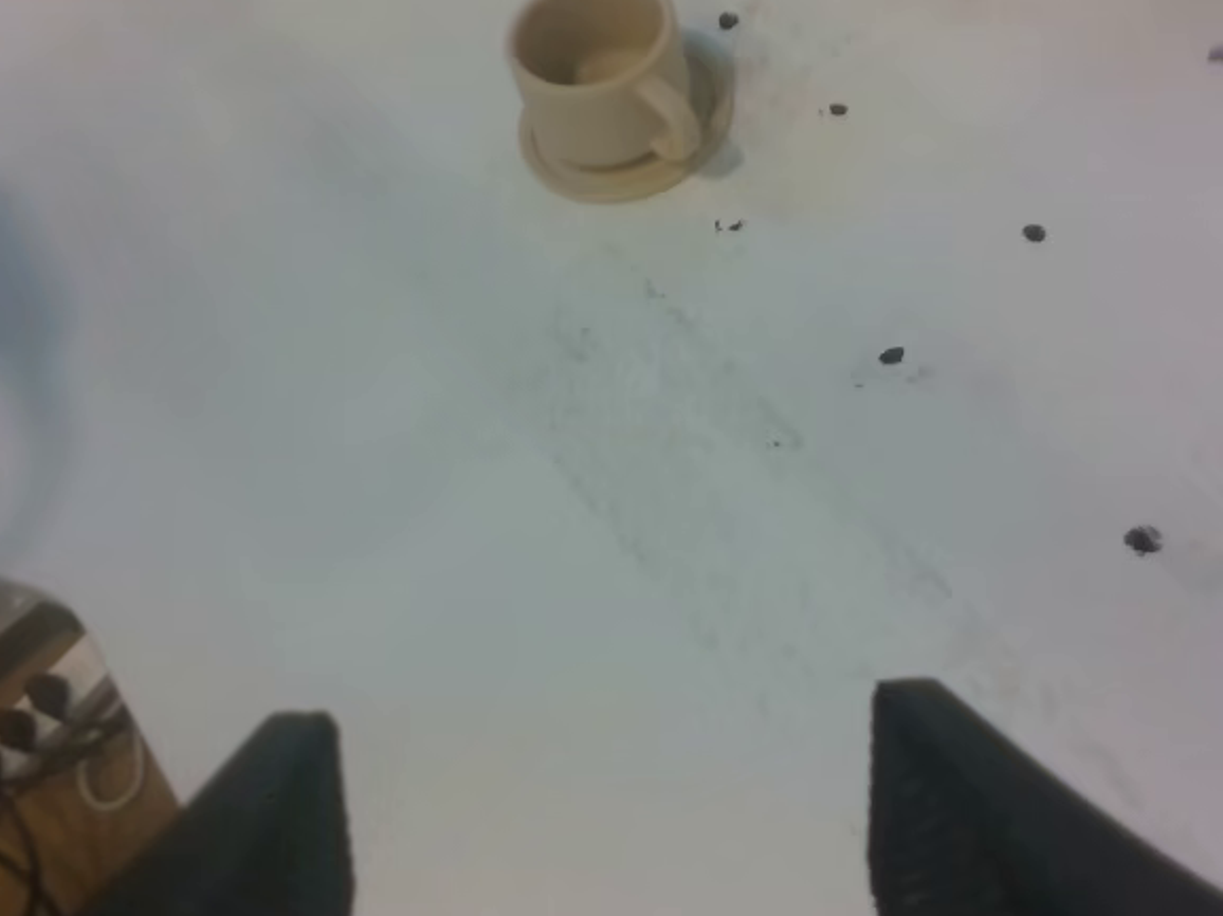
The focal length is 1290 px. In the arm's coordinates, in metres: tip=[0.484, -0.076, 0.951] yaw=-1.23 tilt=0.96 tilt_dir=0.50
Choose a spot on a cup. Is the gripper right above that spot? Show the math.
Cup: at (593, 60)
Where the gripper would land: below the image
Offset right in the image ≈ -0.020 m
Offset up in the image ≈ 0.294 m
Image right, in the arm's axes = (cos(yaw), sin(yaw)) = (cos(-1.23), sin(-1.23)) = (0.334, -0.942)
Image up, in the arm's axes = (-sin(yaw), cos(yaw)) = (0.942, 0.334)
Move = offset right · image right + offset up · image up = -0.020 · (0.334, -0.942) + 0.294 · (0.942, 0.334) = (0.270, 0.117) m
New position = tip + move = (0.484, -0.076) + (0.270, 0.117) = (0.754, 0.041) m
Length of the move = √(0.270² + 0.117²) = 0.294 m
Lined up (within 0.02 m)? 0.294 ≥ 0.02, so no
